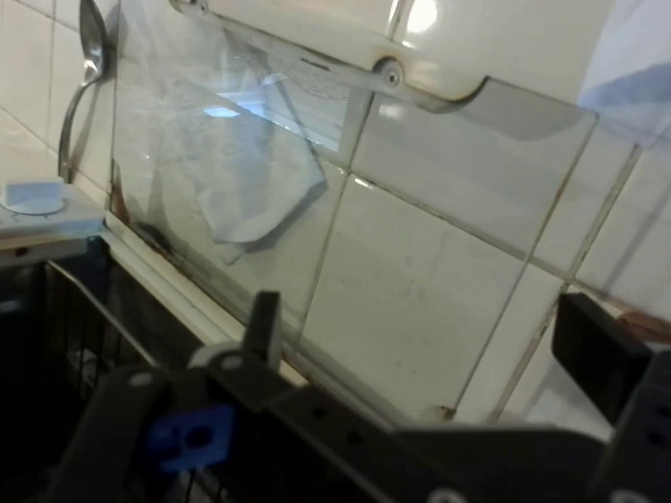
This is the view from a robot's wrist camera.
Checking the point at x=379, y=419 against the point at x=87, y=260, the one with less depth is the point at x=379, y=419.
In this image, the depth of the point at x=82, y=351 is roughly 352 millimeters.
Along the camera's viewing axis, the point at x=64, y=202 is 371 millimeters out.
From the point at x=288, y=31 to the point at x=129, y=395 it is 179 millimeters.
